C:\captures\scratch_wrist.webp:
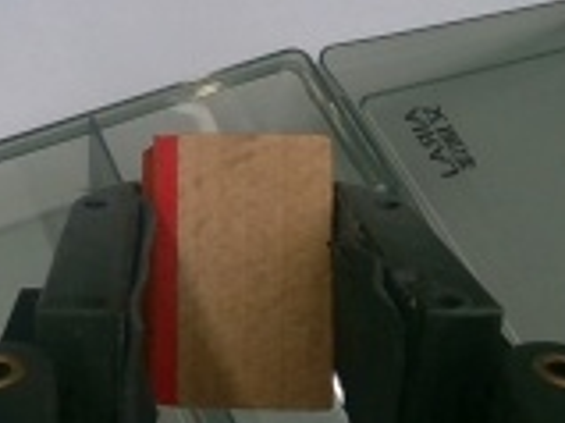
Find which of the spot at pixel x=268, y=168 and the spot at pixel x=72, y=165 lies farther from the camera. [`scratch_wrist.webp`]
I think the spot at pixel x=72, y=165.
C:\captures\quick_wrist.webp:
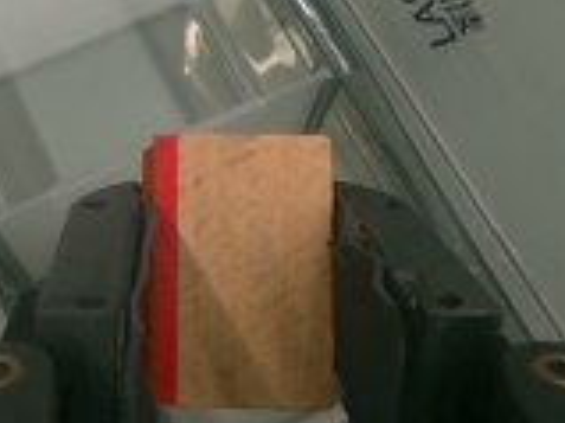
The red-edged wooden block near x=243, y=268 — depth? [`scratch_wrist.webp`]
It's roughly 92 mm from the lens.
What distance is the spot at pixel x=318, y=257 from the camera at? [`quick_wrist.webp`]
93 mm from the camera.
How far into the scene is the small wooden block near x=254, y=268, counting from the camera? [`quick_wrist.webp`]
The camera is 91 mm from the small wooden block near x=254, y=268.
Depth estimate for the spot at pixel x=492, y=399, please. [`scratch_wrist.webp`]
It's 74 mm away.
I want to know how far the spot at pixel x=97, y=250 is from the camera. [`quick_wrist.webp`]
Around 81 mm.
